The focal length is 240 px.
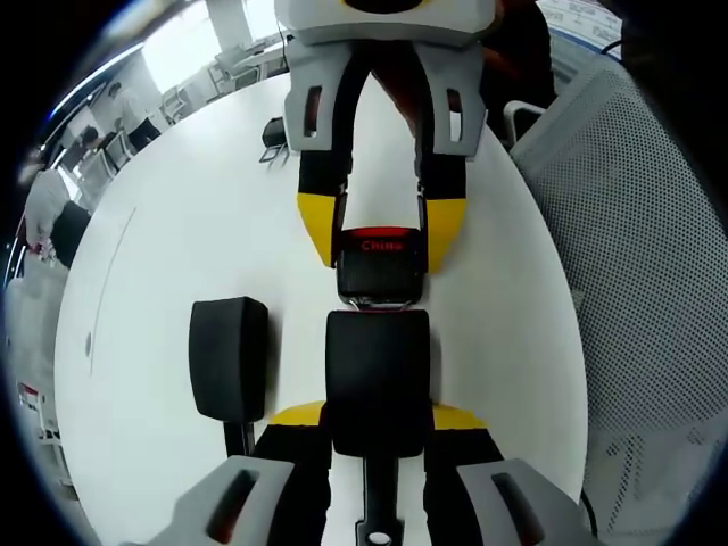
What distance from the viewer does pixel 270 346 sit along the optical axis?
138 millimetres

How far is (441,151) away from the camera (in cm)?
9.8

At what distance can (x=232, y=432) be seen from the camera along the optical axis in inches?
4.33

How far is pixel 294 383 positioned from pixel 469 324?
0.110m

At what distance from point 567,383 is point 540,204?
176 mm

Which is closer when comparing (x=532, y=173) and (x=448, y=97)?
(x=448, y=97)

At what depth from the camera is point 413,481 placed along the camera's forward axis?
0.340ft

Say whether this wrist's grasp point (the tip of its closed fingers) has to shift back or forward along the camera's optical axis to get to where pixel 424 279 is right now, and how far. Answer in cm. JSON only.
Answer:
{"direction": "forward", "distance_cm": 3.3}

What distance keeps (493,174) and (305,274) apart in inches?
7.09

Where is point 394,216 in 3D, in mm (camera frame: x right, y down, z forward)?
(14, -51, 167)

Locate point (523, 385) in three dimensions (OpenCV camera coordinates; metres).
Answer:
(0.092, 0.059, 0.119)

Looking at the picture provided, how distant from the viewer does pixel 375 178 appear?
183mm

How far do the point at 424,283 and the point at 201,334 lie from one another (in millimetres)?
140

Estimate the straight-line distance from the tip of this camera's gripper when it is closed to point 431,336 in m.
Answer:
0.047

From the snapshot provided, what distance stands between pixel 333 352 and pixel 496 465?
8.3 centimetres

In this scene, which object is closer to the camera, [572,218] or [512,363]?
[512,363]

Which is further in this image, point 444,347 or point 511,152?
point 511,152

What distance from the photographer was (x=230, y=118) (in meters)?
0.278

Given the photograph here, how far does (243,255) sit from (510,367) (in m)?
0.200

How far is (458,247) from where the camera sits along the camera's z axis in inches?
6.10

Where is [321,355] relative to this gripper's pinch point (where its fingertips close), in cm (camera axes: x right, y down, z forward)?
(-3.4, -1.9, 1.9)

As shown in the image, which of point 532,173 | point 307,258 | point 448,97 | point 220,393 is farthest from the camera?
point 532,173

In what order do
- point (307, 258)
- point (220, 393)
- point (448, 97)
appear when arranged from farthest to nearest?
point (307, 258) > point (220, 393) > point (448, 97)

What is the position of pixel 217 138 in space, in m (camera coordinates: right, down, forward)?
(-0.234, -0.224, 0.253)

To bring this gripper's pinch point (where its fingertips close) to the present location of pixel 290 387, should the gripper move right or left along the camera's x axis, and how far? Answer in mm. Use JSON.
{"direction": "left", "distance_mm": 53}

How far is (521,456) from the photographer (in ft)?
0.332

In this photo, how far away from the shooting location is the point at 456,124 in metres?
0.091
